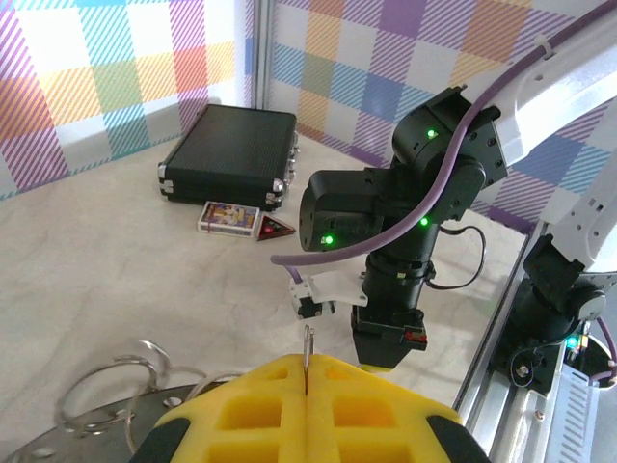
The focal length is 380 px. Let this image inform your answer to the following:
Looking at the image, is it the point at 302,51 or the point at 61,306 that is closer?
the point at 61,306

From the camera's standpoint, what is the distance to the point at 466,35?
0.688m

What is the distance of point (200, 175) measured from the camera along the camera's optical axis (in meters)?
0.612

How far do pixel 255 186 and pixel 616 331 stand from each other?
1.892 ft

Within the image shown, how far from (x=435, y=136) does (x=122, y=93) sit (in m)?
0.654

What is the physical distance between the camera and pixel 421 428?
0.197ft

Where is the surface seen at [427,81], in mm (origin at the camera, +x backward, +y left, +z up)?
(-767, -254, 308)

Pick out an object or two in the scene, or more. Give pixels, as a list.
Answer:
- keyring [307, 340]

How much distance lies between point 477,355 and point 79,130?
0.747 meters

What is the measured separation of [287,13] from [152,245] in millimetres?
651

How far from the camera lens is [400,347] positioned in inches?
14.73

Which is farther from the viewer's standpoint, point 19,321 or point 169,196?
point 169,196

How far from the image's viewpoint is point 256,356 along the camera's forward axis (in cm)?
44.5

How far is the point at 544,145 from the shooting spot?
69.0 cm

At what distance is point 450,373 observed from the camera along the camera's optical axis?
0.456m

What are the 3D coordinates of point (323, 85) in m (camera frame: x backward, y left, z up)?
(-0.916, -0.050, 0.357)

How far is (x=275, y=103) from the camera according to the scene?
3.375ft

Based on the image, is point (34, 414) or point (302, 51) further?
point (302, 51)
